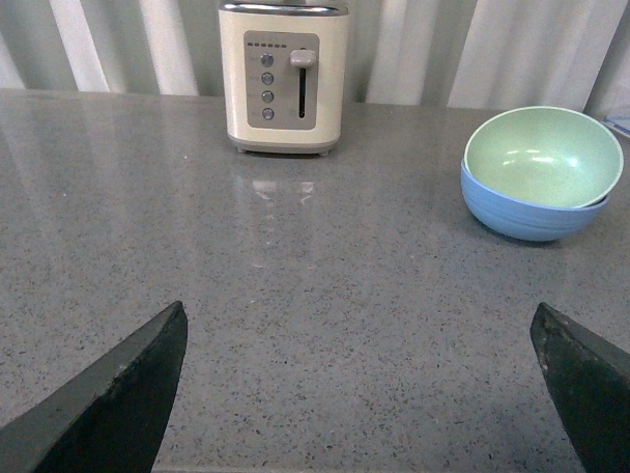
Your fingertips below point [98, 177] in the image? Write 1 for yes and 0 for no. 1
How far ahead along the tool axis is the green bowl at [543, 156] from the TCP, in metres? 0.340
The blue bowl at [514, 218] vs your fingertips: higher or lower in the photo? higher
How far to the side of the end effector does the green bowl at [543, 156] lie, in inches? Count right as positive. +9.2
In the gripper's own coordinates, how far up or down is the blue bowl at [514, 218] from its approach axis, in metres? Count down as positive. +0.105
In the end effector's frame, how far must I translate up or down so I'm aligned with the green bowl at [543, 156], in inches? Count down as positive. +3.2
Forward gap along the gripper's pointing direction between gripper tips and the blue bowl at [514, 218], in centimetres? 24.4
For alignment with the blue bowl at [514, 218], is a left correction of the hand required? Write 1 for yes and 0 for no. 0
